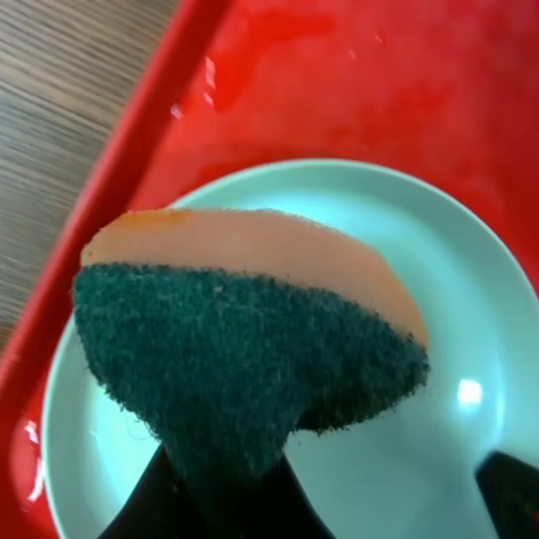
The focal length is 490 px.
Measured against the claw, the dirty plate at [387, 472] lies right.
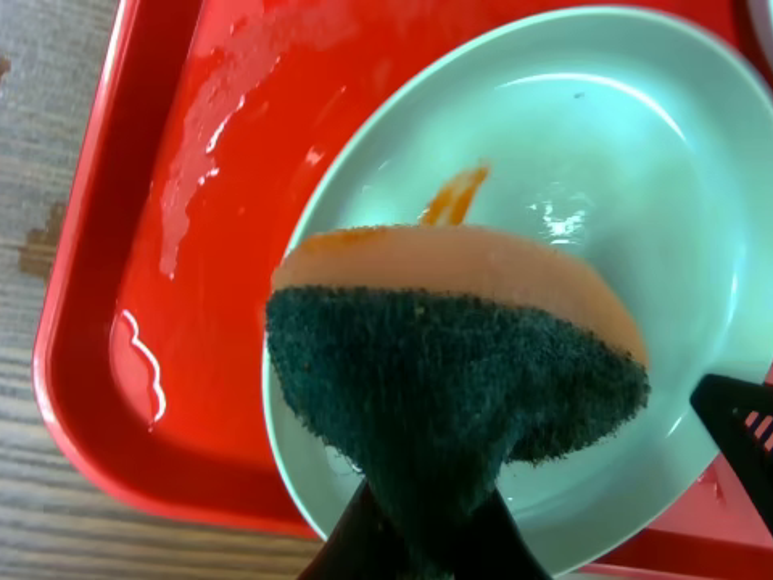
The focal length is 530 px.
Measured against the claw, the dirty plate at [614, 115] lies right.
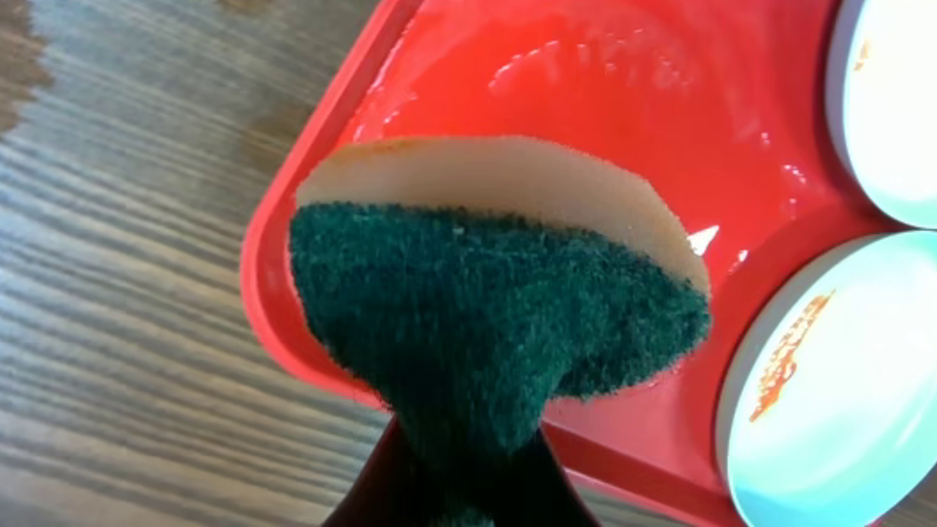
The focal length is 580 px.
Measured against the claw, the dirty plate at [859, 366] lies right.
